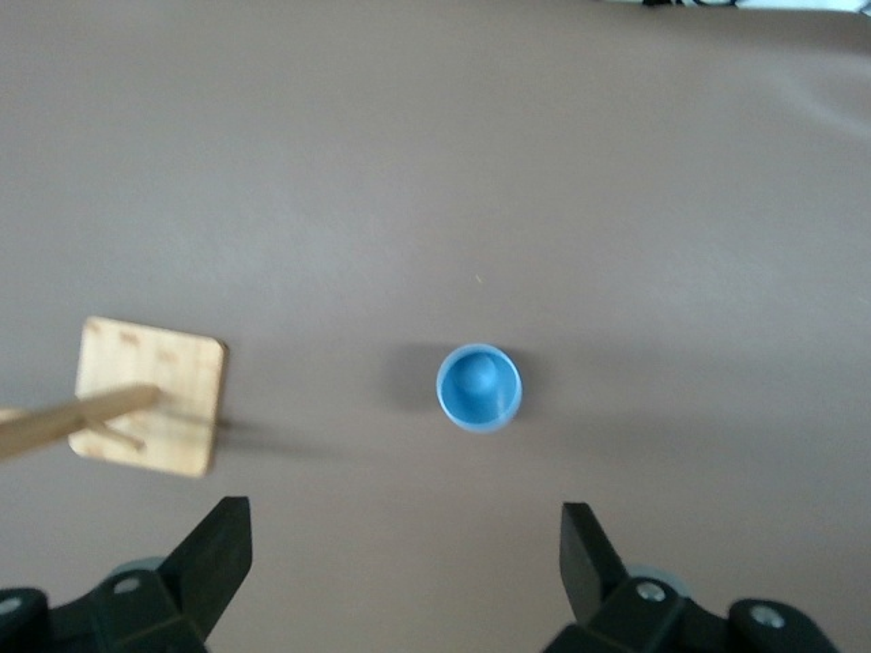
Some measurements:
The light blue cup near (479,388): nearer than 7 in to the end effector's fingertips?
No.
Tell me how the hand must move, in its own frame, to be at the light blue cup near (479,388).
Right by 2.1 in; down by 1.5 in; forward by 16.9 in.
